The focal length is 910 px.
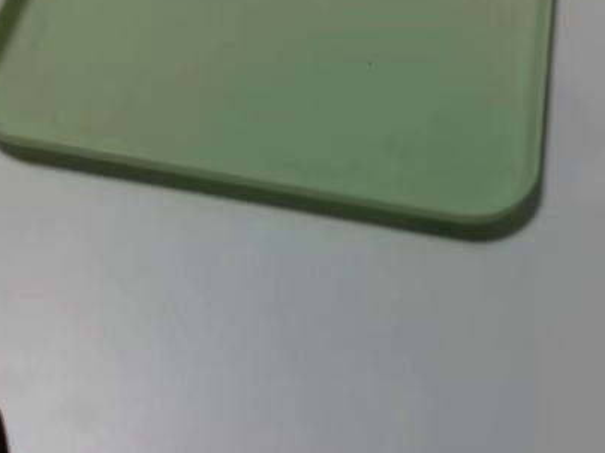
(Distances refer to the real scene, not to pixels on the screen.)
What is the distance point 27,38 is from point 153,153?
86 mm

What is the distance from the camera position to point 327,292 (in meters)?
0.361

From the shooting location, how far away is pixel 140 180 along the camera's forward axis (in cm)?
38.4

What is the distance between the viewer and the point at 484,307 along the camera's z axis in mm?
358

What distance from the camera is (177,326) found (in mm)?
355

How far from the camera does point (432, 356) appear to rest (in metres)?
0.349

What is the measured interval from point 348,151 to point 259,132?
0.128ft

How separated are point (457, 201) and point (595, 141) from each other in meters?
0.071

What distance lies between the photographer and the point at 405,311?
35.7cm

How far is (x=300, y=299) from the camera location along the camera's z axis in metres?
0.360

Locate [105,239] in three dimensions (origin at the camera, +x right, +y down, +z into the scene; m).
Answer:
(-0.080, 0.005, 0.373)

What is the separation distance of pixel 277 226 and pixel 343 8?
118 millimetres

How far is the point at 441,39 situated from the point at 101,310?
0.194 meters

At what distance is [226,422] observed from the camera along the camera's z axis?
0.337 m

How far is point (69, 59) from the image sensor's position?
41.2 cm

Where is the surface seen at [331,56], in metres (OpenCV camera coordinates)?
(0.013, -0.077, 0.412)

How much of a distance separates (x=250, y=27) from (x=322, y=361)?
0.163 m

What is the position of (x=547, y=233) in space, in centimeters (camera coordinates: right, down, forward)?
(10.1, 0.3, 37.4)
